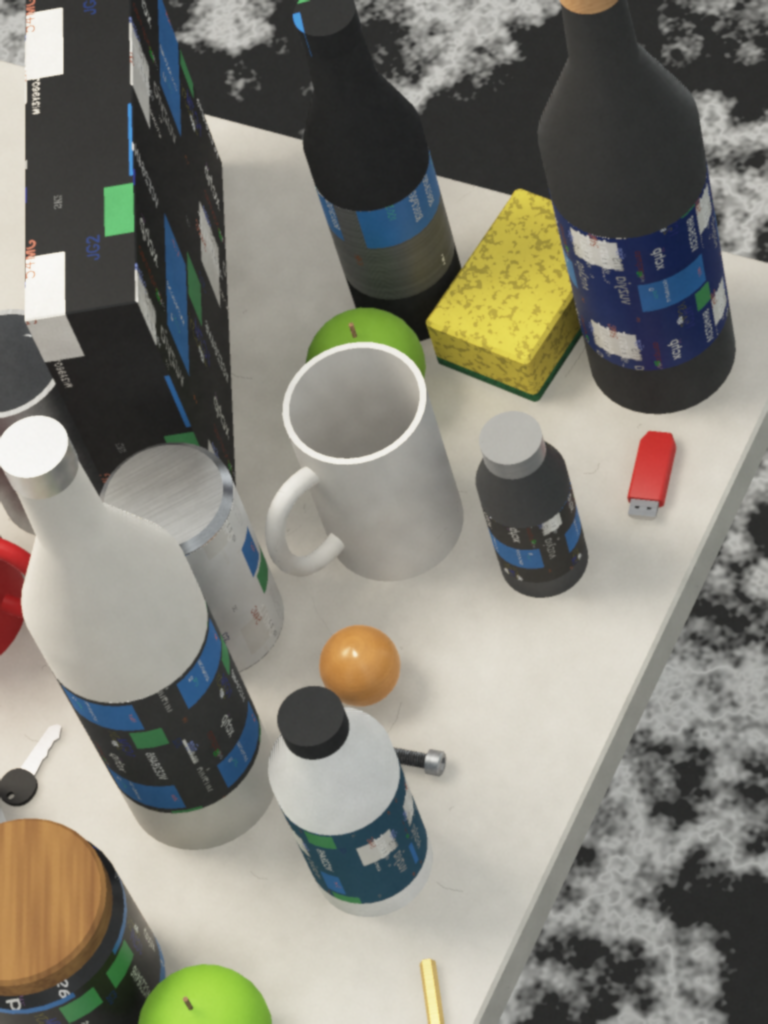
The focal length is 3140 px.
As seen in the photo, which lies farther from the camera: the bottle near x=529, y=507 or the point at x=261, y=18? -> The point at x=261, y=18.
Quick sanity check: the point at x=346, y=635 more than 300 centimetres out from the camera? Reply YES or NO. -> NO.
Please determine whether the point at x=536, y=184 is closer to the camera than the ball near x=360, y=665. Reply YES or NO. -> NO.
How far is the plug near x=651, y=474 away from the mug near x=376, y=494? Round it. Spell it out. -> Fifteen centimetres.
What depth does the camera see the mug near x=376, y=494 at? Round it. Spell it out. -> One hundred fifty-one centimetres.
